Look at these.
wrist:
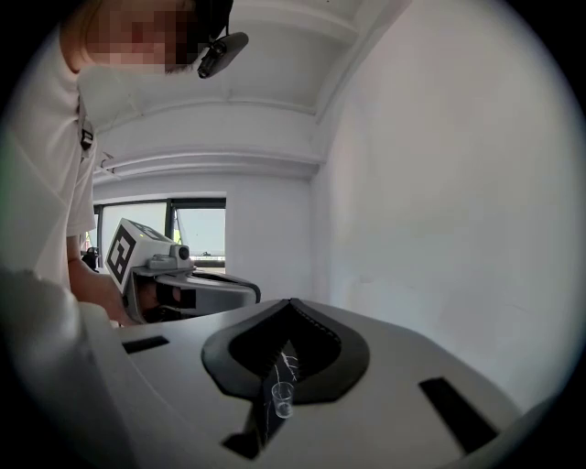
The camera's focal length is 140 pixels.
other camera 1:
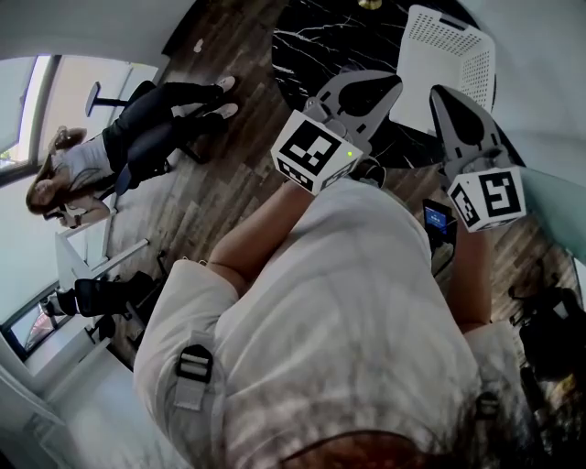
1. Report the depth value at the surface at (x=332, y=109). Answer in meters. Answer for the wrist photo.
1.1 m.
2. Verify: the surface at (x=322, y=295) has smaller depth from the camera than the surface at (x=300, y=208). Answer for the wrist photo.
Yes.
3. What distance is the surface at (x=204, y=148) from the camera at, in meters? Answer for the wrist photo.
1.0 m.
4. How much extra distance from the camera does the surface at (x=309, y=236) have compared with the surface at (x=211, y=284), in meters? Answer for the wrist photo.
1.7 m.
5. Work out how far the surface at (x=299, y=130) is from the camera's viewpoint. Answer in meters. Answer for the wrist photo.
1.7 m.
